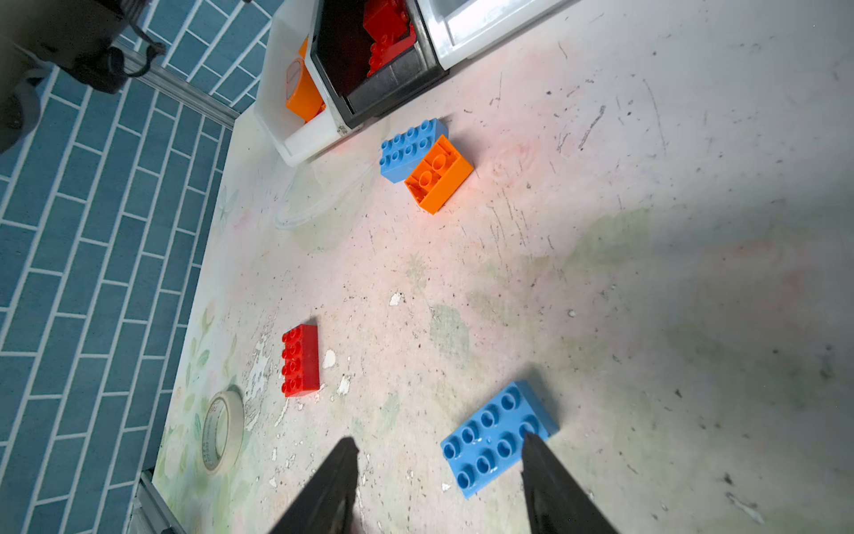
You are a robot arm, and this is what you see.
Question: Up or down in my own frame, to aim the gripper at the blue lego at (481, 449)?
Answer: down

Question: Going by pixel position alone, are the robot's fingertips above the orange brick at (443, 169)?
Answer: no

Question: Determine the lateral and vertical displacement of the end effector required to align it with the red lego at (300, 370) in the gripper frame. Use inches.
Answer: 5.2 in to the left / 4.9 in down

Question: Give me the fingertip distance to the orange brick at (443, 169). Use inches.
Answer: 7.6 in

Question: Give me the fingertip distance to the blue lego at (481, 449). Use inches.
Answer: 3.7 in

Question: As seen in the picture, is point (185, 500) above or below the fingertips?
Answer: below

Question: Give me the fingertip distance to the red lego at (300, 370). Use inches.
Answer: 9.7 in

